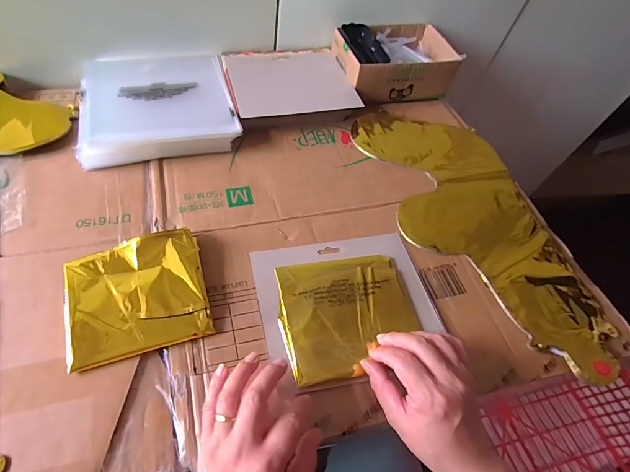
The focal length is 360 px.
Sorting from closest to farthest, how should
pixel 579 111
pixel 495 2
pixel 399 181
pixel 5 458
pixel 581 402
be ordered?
pixel 5 458 < pixel 399 181 < pixel 495 2 < pixel 581 402 < pixel 579 111

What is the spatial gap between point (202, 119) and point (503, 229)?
17.61 inches

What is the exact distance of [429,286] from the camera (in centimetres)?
44.8

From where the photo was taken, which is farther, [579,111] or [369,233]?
[579,111]

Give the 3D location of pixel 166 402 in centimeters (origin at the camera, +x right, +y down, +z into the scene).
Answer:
(-14.3, 16.0, 32.9)

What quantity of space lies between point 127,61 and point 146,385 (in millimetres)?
530

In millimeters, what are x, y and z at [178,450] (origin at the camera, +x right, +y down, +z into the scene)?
(-124, 194, 312)

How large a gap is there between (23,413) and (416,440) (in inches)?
13.82

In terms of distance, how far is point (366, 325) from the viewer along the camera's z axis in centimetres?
39.5

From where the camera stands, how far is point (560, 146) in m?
1.237

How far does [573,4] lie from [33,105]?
1.255 metres

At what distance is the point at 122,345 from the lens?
340mm

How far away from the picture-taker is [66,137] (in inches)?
19.57

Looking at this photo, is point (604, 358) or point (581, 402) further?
point (581, 402)

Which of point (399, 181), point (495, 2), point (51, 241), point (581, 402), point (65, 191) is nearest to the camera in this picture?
point (51, 241)

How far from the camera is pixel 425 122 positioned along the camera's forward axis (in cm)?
63.0

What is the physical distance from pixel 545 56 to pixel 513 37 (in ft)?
0.340

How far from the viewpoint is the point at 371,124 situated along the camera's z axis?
599 millimetres

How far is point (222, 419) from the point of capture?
28.5 cm

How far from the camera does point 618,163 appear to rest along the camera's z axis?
1.708 meters

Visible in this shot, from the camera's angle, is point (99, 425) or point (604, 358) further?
point (604, 358)

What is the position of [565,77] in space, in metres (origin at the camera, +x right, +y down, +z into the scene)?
(0.696, -0.447, 1.097)

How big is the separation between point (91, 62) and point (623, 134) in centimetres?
187.8
